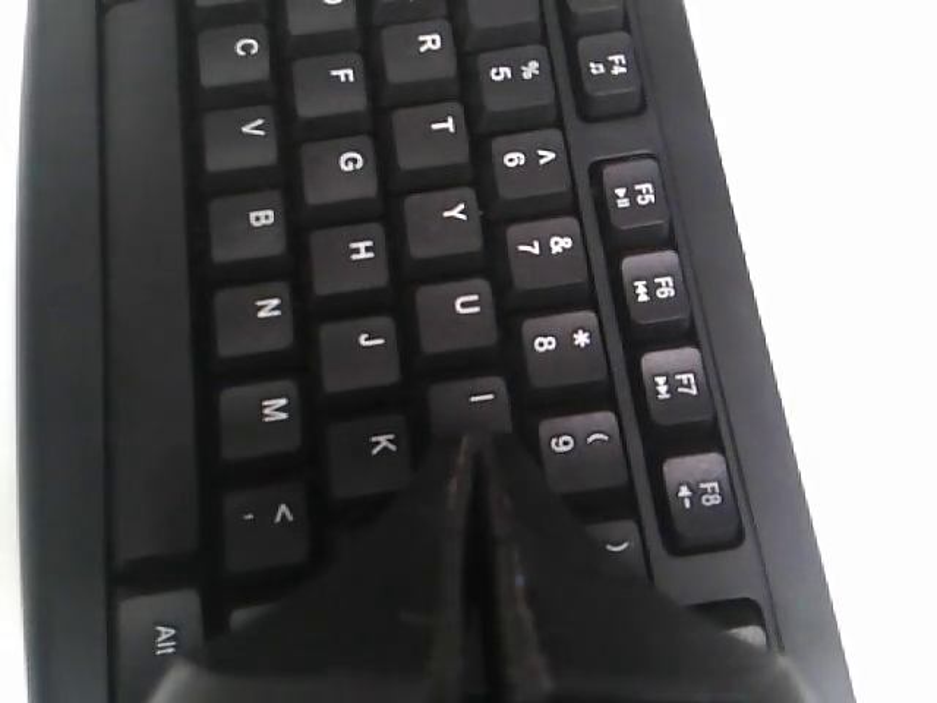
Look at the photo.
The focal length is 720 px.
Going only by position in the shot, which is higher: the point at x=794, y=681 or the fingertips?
In the shot, the fingertips appear higher than the point at x=794, y=681.
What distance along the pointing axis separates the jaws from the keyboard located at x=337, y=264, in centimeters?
About 3.2 centimeters, forward only.
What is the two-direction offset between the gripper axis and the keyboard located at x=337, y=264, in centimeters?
Move the gripper 2.6 centimeters left and 3.6 centimeters up.
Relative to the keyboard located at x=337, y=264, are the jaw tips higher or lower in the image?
The jaw tips are lower in the image.
